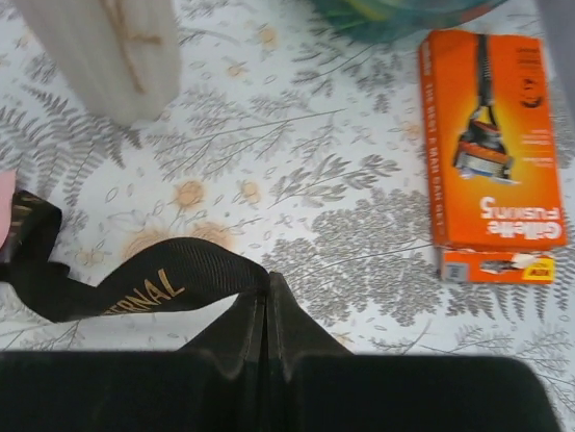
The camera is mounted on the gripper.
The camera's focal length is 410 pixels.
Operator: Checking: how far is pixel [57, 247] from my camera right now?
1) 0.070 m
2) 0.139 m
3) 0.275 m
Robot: 3) 0.275 m
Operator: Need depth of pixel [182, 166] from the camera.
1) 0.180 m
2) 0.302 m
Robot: 2) 0.302 m
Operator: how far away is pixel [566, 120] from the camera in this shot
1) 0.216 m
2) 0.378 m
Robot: 2) 0.378 m
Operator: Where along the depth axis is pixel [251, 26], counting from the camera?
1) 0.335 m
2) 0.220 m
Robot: 1) 0.335 m
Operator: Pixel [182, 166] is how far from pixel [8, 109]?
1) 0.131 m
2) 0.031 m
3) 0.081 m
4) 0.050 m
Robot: 1) 0.131 m
